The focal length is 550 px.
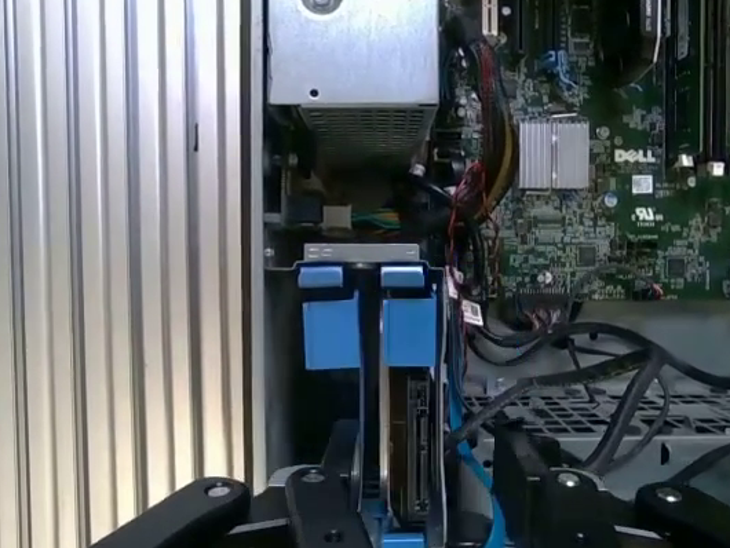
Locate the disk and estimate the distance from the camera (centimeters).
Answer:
(412, 448), 21.5 centimeters

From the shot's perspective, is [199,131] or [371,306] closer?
[371,306]

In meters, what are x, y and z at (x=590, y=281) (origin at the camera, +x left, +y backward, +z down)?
(-0.143, -0.342, 0.005)

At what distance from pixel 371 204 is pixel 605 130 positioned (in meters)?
0.155

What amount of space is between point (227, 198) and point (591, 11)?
0.859ft

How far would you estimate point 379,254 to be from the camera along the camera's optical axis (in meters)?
0.208

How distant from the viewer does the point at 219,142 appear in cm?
36.3

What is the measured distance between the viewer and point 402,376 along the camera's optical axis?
0.702ft

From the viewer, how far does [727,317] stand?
354mm

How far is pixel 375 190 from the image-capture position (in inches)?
13.31

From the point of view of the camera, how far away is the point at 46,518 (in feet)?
1.188

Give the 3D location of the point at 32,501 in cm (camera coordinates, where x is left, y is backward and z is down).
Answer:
(21.8, -36.2, 15.0)

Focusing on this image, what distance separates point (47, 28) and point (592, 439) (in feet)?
1.358

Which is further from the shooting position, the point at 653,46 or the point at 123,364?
the point at 123,364

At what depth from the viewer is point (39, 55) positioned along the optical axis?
0.360m

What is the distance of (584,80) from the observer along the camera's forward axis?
0.337 metres

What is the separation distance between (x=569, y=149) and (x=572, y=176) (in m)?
0.017

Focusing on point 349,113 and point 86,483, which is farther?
point 86,483
